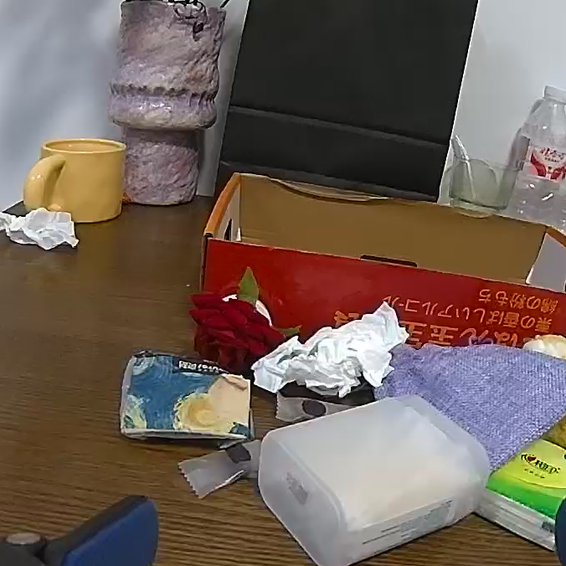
1. which way would the purple cloth at (x=507, y=395) have to go, left or right, to be in the middle of the frame horizontally?
left
2. Someone wants to drag the frosted plastic box at (x=358, y=482) to the yellow mug at (x=79, y=172). Do they drag it right or left in the picture?
left
3. Is the frosted plastic box at (x=358, y=482) thinner than 30 mm across?
no
4. Measured from the camera's view, what's the offset of the frosted plastic box at (x=358, y=482) from the red cardboard box at (x=465, y=279) in left/right, up/down and forward/back? Use mm.
left by 72 mm, down by 99 mm and back by 164 mm
5. On screen, must the red cardboard box at (x=465, y=279) move down or up to reach the yellow mug at (x=79, y=172)?
up
6. Down or up in the picture: which way must the red cardboard box at (x=465, y=279) go to end up at the purple cloth at (x=507, y=395)?
down
